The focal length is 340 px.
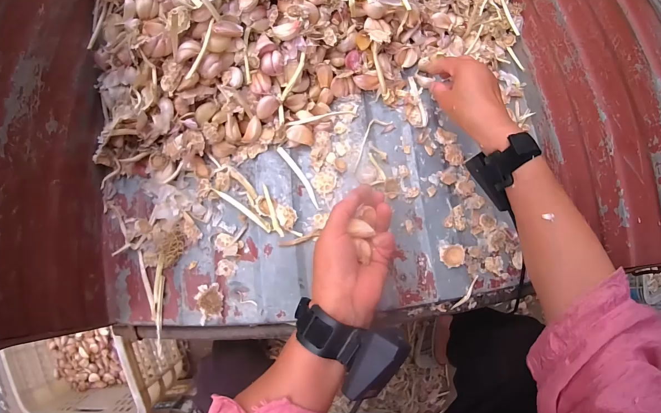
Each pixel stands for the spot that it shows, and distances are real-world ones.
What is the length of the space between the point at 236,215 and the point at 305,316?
146 mm

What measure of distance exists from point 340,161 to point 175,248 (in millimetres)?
209

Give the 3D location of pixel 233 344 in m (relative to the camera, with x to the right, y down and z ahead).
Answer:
(-0.114, 0.157, 0.357)

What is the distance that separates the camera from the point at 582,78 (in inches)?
12.28

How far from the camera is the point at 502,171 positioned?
0.284m

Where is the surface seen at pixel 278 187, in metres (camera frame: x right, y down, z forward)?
(-0.057, -0.021, 0.376)

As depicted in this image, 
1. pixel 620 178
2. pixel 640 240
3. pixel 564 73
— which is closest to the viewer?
pixel 640 240

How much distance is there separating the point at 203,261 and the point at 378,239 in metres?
0.192

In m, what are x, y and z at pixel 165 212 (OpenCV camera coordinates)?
(-0.183, 0.008, 0.347)

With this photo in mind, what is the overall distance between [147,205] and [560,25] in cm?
57.0

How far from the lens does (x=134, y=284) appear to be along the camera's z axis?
337 millimetres

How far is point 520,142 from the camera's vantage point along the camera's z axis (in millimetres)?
270

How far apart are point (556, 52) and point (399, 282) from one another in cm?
37.0

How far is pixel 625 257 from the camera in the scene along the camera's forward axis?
0.877 feet

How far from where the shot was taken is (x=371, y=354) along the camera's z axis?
24.6cm

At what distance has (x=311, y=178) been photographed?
15.09 inches

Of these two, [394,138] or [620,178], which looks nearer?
[620,178]

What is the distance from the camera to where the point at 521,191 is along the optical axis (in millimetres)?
277

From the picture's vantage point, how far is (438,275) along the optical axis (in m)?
0.365

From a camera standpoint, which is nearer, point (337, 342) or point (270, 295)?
point (337, 342)

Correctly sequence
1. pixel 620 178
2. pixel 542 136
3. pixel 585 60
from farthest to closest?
pixel 542 136 > pixel 585 60 > pixel 620 178

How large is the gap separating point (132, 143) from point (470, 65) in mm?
389

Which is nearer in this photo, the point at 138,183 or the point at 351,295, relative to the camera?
the point at 351,295
